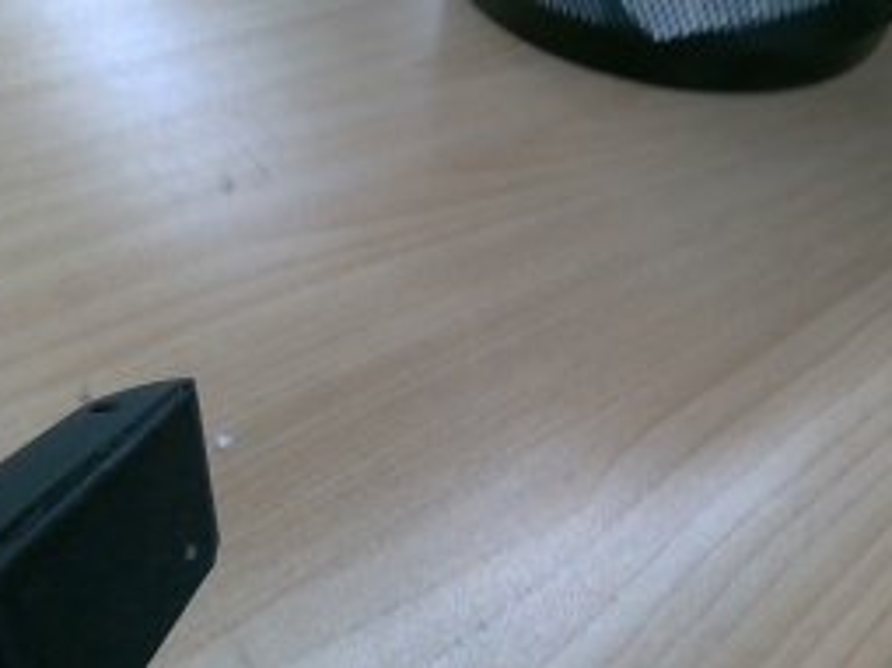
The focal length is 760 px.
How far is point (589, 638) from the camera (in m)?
0.152
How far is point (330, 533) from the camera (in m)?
0.160
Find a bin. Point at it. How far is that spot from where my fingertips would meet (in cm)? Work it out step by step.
Where the fingertips would meet: at (586, 470), depth ~ 11.4 cm
Bin: at (690, 40), depth ~ 26.2 cm
Forward = object depth - fingertip depth = 26.2 - 11.4 = 14.8 cm
Right of the fingertips ~ 4.9 cm
Down from the fingertips ~ -13.9 cm
Total distance = sqrt(forward**2 + right**2 + down**2) = sqrt(14.8**2 + 4.9**2 + (-13.9)**2) = 20.9 cm
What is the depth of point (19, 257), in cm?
19.5
